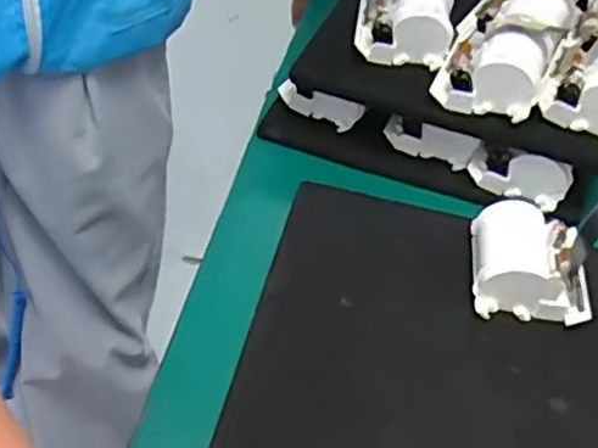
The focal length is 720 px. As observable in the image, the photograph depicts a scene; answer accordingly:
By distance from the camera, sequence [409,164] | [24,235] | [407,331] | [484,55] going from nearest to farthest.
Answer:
1. [407,331]
2. [484,55]
3. [409,164]
4. [24,235]

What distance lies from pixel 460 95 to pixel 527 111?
46 millimetres

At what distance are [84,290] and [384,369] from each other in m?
0.427

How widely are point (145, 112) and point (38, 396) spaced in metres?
0.371

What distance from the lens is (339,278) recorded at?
48.6 cm

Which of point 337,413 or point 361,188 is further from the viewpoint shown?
point 361,188

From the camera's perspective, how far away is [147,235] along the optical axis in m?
0.763

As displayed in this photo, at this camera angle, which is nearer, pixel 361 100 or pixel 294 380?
pixel 294 380

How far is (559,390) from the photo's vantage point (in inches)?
17.43

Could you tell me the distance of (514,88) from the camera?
0.511m

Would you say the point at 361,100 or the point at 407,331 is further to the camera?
the point at 361,100

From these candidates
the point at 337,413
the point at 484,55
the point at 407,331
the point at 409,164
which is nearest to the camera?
the point at 337,413

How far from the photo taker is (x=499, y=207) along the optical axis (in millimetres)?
501

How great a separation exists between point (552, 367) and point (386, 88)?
0.823ft

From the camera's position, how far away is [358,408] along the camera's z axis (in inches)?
16.44

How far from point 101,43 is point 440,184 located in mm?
288

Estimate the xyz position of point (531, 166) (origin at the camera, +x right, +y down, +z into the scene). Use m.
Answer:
(0.167, -0.041, 0.542)

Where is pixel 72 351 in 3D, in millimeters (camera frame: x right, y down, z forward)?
(-253, 142, 783)

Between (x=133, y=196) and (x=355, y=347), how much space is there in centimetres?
33.1

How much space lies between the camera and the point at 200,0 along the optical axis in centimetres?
203.6

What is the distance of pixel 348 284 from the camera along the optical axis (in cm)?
48.3

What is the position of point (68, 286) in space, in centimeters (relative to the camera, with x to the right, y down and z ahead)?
(-24.7, 6.7, 75.3)

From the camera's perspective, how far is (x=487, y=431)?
421 millimetres
